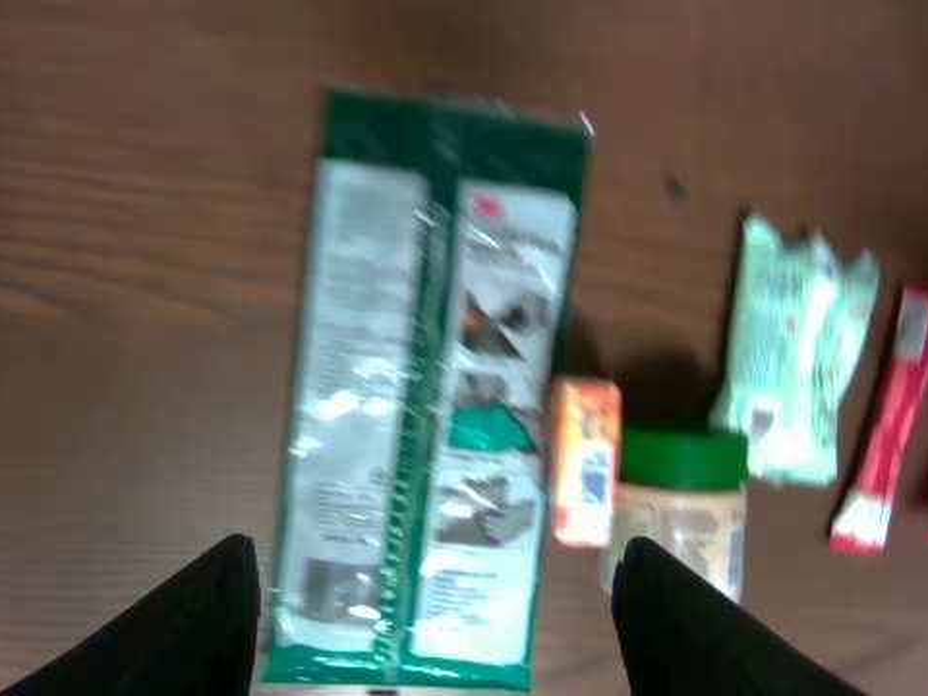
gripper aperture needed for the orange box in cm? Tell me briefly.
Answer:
Probably around 2.9 centimeters.
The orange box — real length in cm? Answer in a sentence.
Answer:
That's around 7.6 centimeters.
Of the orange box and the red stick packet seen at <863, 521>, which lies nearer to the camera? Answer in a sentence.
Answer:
The orange box is nearer the lens.
